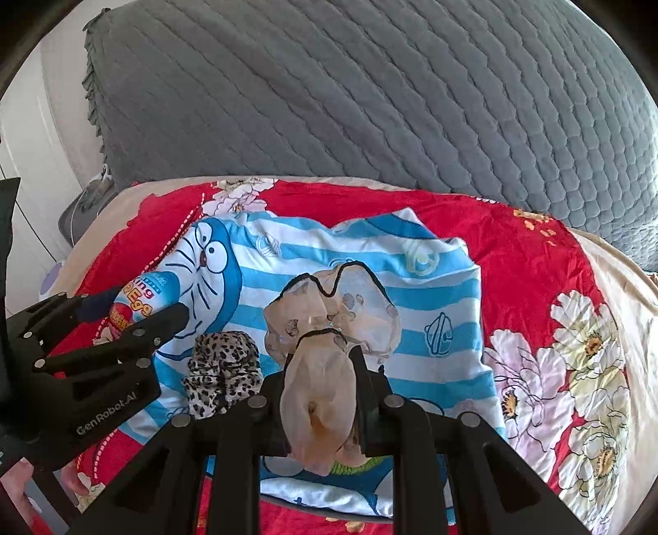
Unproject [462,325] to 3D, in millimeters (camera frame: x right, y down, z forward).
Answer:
(106, 30, 175)

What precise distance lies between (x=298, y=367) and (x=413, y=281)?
0.163m

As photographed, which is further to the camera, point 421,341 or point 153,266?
point 153,266

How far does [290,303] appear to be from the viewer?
0.107m

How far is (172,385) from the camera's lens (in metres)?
0.193

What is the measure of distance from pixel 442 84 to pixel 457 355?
385mm

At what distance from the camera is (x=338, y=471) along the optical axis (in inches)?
5.40

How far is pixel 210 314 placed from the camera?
24.4 cm

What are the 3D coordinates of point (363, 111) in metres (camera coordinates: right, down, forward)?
(0.058, -0.278, 0.326)

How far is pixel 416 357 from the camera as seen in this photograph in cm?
20.0

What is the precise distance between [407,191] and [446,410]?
12.07 inches

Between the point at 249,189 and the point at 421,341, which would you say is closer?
the point at 421,341

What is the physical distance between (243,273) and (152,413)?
173 millimetres

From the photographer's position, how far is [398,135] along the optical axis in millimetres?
342

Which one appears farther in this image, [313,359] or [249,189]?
[249,189]

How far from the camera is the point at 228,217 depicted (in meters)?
0.273

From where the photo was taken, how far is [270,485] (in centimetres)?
12.0

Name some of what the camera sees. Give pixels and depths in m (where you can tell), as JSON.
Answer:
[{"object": "glossy red sheet", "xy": [522, 264], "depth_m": 0.235}, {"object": "sheer beige scrunchie", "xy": [329, 329]}, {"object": "leopard-print scrunchie", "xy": [224, 371], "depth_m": 0.182}]
